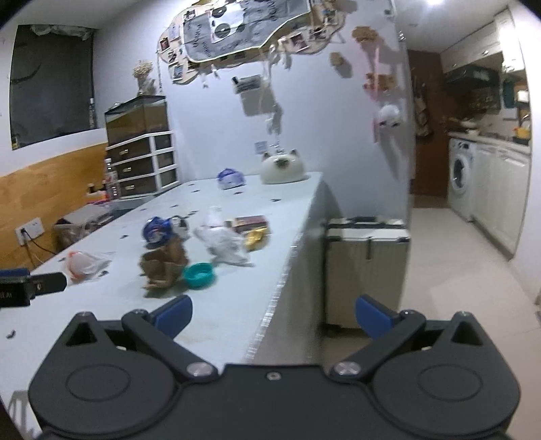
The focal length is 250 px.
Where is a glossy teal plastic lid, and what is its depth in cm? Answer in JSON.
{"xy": [199, 275], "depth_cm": 38.7}
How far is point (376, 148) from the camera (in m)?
0.968
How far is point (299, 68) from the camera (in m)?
0.904
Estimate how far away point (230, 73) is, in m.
0.974
